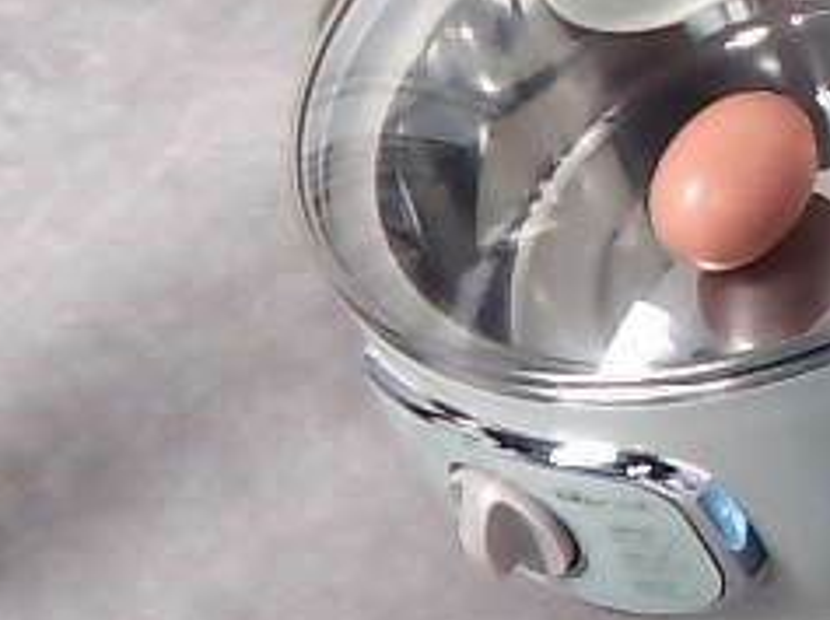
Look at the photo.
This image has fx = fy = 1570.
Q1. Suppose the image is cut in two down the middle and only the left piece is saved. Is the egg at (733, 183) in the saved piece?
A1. no

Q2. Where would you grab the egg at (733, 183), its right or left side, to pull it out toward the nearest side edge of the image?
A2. right

